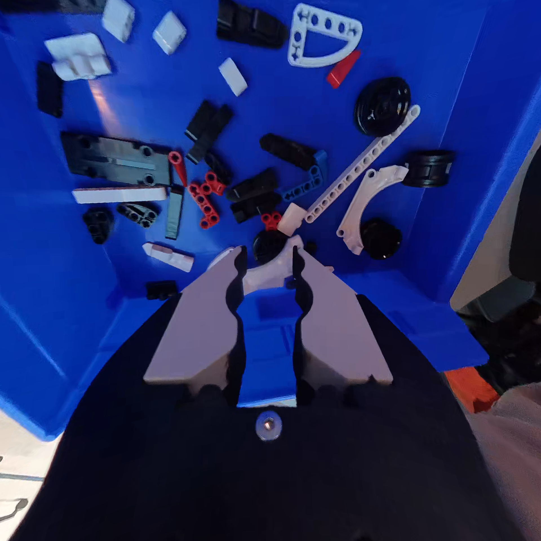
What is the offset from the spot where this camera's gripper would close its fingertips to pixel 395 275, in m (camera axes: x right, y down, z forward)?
(0.124, 0.020, 0.072)

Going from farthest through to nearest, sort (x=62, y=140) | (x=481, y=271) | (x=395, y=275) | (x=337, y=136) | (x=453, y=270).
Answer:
(x=481, y=271), (x=395, y=275), (x=453, y=270), (x=337, y=136), (x=62, y=140)

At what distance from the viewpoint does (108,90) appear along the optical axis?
125 millimetres

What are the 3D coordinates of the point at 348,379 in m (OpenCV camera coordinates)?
(0.022, 0.030, 0.063)

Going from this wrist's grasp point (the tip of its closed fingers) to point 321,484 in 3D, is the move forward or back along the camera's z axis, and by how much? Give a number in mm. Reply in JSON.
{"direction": "back", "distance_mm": 111}

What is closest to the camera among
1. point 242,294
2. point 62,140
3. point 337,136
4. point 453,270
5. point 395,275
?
point 242,294

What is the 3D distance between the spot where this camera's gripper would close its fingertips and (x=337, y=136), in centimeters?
9.2

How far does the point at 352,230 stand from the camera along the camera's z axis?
19.5 cm

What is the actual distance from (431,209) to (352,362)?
18.0 cm

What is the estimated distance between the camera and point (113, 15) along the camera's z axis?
107 millimetres

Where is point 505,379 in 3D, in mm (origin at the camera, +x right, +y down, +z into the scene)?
(1155, 538, 1115)

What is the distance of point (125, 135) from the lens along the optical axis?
0.451 ft

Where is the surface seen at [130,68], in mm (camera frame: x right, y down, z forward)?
(-76, -109, 122)

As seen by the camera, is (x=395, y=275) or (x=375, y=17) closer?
(x=375, y=17)

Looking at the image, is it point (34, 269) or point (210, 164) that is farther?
point (210, 164)

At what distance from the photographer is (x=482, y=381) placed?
1508 millimetres

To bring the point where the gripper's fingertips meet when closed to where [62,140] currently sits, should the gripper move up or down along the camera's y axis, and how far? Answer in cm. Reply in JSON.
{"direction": "up", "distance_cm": 5.9}

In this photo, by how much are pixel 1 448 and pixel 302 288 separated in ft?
7.558

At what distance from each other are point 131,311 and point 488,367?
6.089 feet

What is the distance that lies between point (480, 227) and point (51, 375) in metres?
0.284

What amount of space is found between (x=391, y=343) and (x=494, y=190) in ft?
0.490

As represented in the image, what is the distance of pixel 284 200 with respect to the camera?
0.559 ft

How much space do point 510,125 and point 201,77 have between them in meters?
0.181

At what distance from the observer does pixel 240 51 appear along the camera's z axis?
12.6cm

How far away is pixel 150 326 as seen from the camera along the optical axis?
0.079 m

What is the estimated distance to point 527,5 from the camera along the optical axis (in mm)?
119

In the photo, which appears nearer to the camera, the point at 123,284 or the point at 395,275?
the point at 123,284
